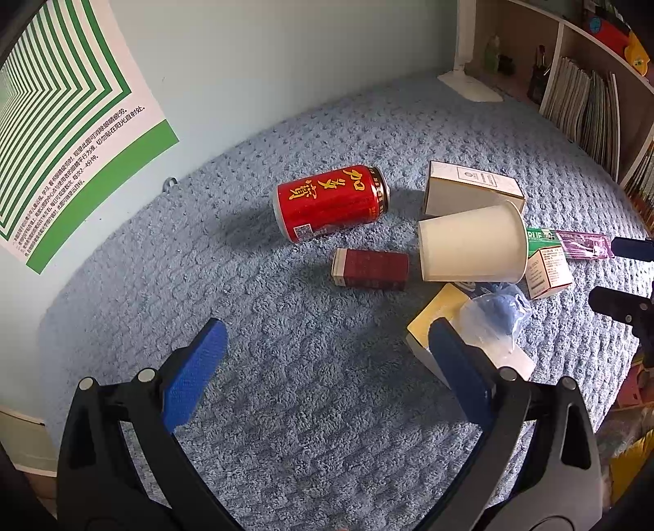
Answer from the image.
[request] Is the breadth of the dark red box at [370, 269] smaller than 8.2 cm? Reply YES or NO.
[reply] YES
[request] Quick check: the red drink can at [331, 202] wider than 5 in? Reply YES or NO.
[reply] NO
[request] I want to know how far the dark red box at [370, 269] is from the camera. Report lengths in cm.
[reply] 22.5 cm
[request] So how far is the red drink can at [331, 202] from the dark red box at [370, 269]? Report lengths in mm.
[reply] 72 mm
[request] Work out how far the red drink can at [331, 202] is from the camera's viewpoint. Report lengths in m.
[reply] 0.235 m
